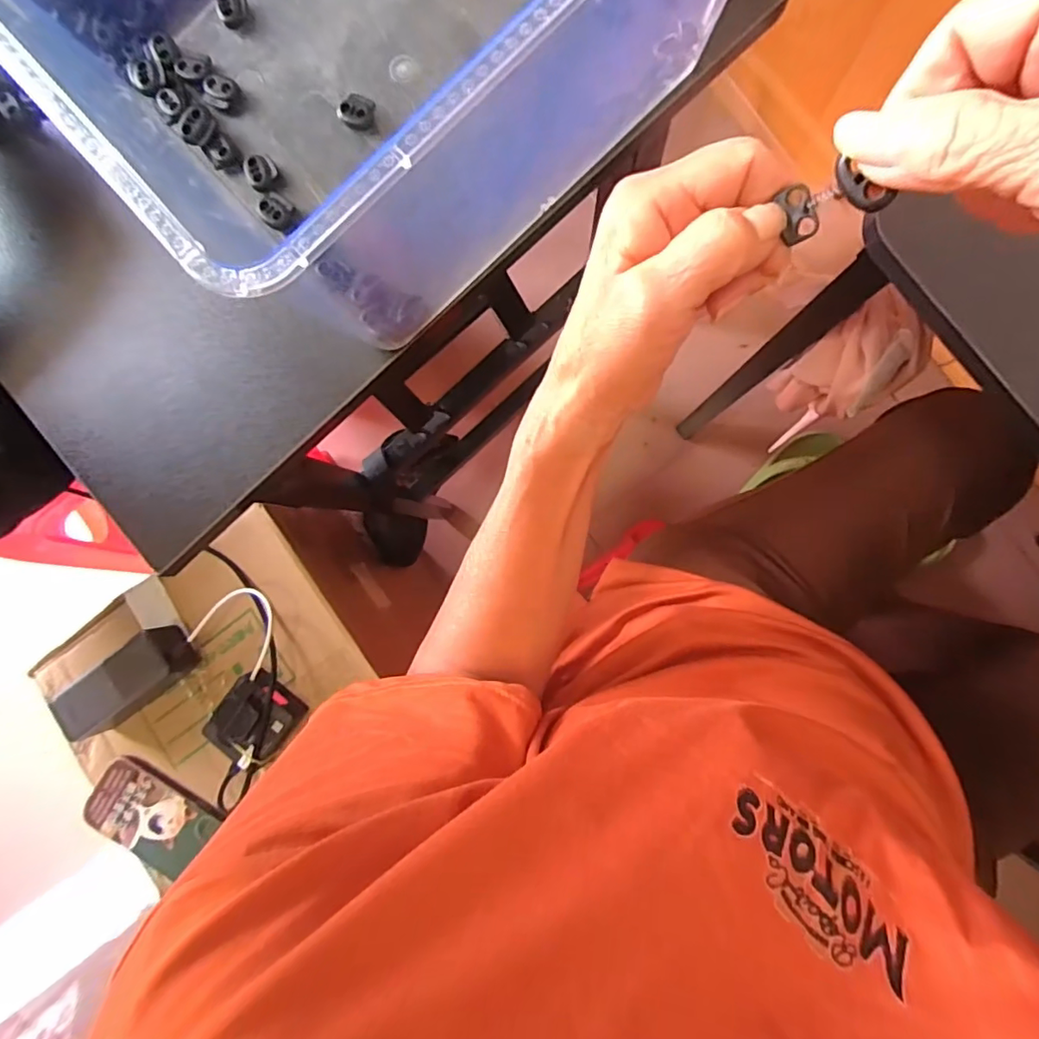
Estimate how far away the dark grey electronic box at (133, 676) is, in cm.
57.1
